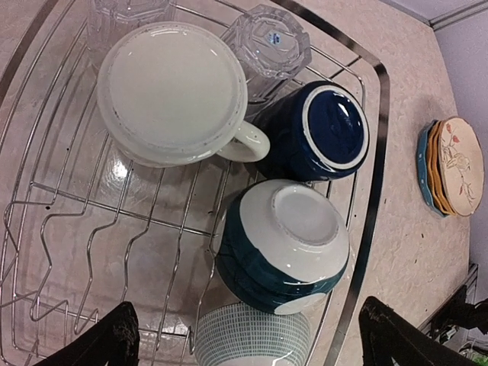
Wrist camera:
Operator: Cropping steadily from the left border, which object starts losing pixels first: the navy mug seen at 316,127 or the cream mug seen at 171,89?
Robot: the cream mug
Operator: Judging by the camera image, is 'the gripper is not to the left of the navy mug seen at 316,127' false or true?
Robot: false
Operator: Which direction, left or right, do you sweep the cream mug seen at 171,89 to get it farther from the gripper, as the camera sees it?
Robot: left
